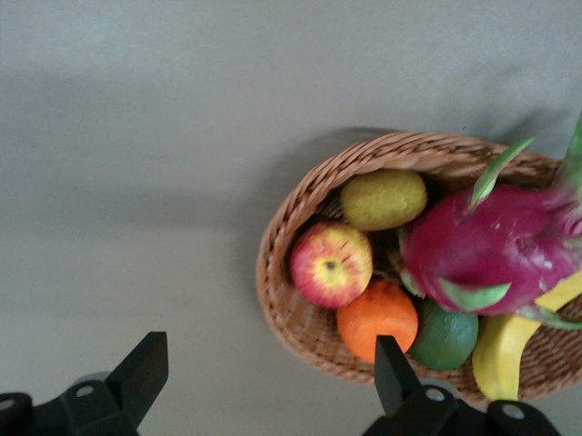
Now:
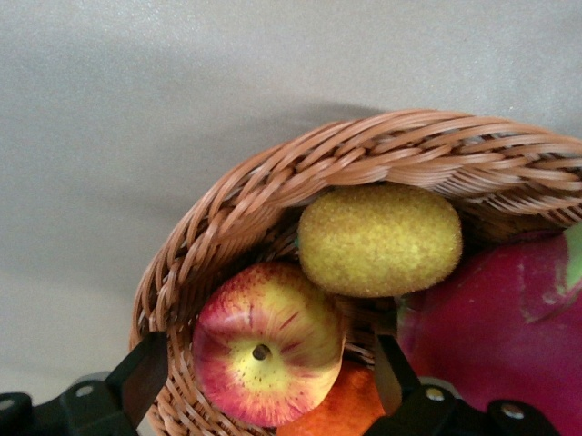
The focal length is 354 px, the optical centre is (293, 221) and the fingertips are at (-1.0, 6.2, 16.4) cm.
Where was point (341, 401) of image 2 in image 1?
[374, 295]
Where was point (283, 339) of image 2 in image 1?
[342, 255]
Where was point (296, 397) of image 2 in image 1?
[351, 285]
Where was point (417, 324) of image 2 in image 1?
[410, 240]
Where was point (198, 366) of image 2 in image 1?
[297, 277]
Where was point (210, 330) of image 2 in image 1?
[302, 257]
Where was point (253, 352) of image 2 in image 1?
[327, 266]
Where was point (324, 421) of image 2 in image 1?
[367, 305]
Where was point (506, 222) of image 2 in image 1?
[455, 181]
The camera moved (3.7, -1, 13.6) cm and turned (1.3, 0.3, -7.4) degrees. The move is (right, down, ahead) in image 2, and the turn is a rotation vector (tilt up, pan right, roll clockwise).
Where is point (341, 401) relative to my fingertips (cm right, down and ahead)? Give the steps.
Match in image 1: (374, 295)
Lens distortion: small
With the camera's turn undone = (374, 295) rotated by (-1.3, -0.3, 7.4) degrees = (362, 313)
Parallax in y = 313 − 401 = -88 px
Pixels from centre = 313 − 221 = 92 px
Depth = (focal length × move down − pixels from centre × move ahead) ÷ parallax = (354 × (-1) − 92 × 13.6) ÷ (-88) = (-354 − 1251.2) ÷ (-88) = -1605.2 ÷ (-88) = 18.2 cm
Right of the camera = (x − centre x) × depth ÷ focal length = (341 − 293) × 18.2 ÷ 354 = 2.5 cm
Down from the camera = (y − centre y) × depth ÷ focal length = (401 − 221) × 18.2 ÷ 354 = 9.3 cm
Offset = (right, down, depth) − fingertips = (2.5, 9.3, 18.2) − (-1.0, 6.2, 16.4) = (3.5, 3.1, 1.8) cm
Would the fingertips close on that exact spot? no
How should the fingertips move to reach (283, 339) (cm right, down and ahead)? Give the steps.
Match in image 1: (342, 255)
Lens distortion: small
With the camera's turn undone = (342, 255) rotated by (-1.3, -0.3, 7.4) degrees = (335, 269)
Parallax in y = 269 − 339 = -70 px
Pixels from centre = 269 − 221 = 48 px
Depth = (focal length × move down − pixels from centre × move ahead) ÷ parallax = (354 × (-1) − 48 × 13.6) ÷ (-70) = (-354 − 652.8) ÷ (-70) = -1006.8 ÷ (-70) = 14.4 cm
Right of the camera = (x − centre x) × depth ÷ focal length = (283 − 293) × 14.4 ÷ 354 = -0.4 cm
Down from the camera = (y − centre y) × depth ÷ focal length = (339 − 221) × 14.4 ÷ 354 = 4.8 cm
Offset = (right, down, depth) − fingertips = (-0.4, 4.8, 14.4) − (-1.0, 6.2, 16.4) = (0.6, -1.4, -2.0) cm
Would the fingertips close on that exact spot? maybe
